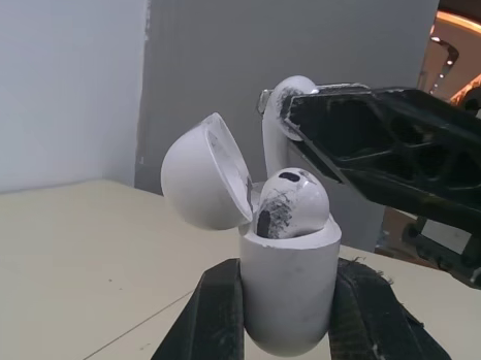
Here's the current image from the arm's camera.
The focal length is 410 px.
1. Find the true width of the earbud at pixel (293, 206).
0.014 m
